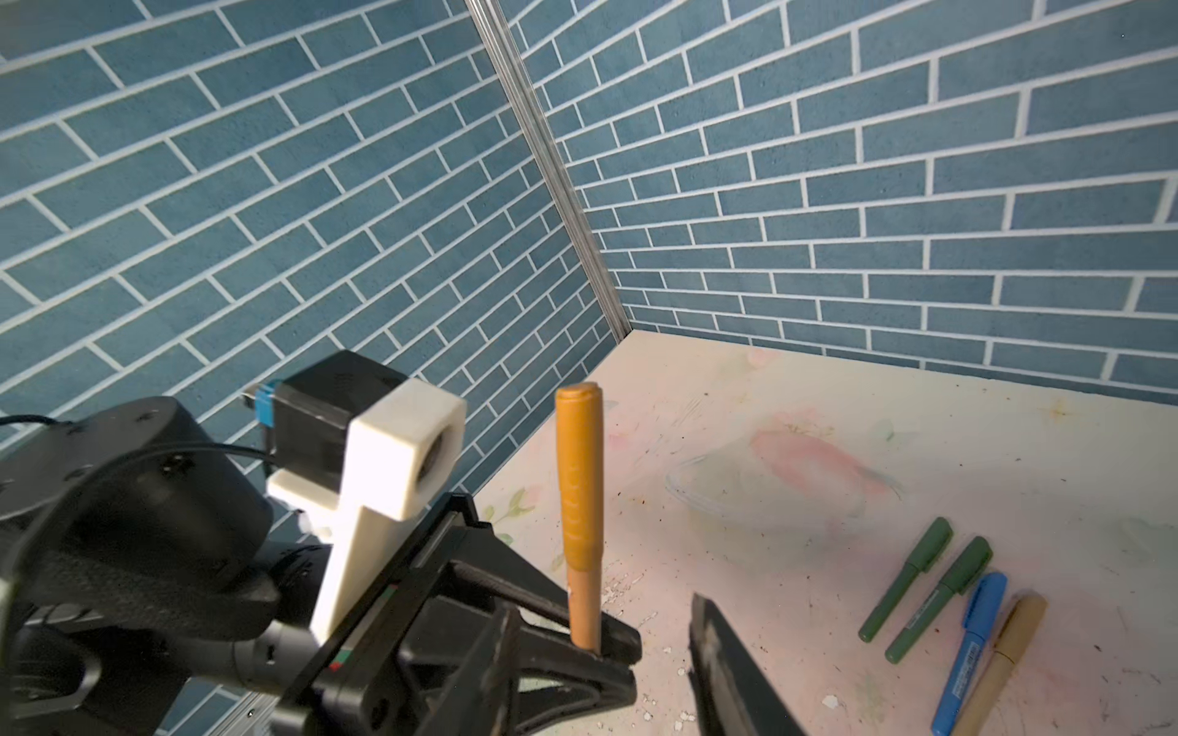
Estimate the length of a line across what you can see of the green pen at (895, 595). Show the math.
Real span ≈ 13.8 cm
Edge pixels: (863, 641), (948, 522)
Span in pixels = √((948 - 863)² + (641 - 522)²) = 146 px
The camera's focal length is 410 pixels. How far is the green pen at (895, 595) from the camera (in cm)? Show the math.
Depth = focal length · real span / span in pixels = 410 · 13.8 / 146 = 38.8 cm
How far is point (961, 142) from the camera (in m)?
0.390
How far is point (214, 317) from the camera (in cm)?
50.9
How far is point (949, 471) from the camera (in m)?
0.439
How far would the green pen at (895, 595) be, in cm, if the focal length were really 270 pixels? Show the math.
Depth = focal length · real span / span in pixels = 270 · 13.8 / 146 = 25.5 cm
